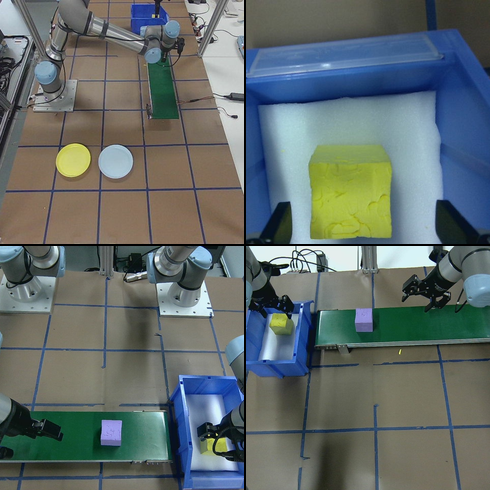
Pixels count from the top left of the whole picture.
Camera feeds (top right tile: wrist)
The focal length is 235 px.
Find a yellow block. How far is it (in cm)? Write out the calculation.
Location: (350, 191)
Edges: (311, 192), (390, 192)
Span in the image = 390 - 311 = 79 px
Physical span: about 5.7 cm
Distance = focal length * physical span / span in the image = 235 * 5.7 / 79 = 17.0 cm
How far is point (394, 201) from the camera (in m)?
0.231
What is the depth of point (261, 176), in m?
0.222
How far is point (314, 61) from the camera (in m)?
0.191
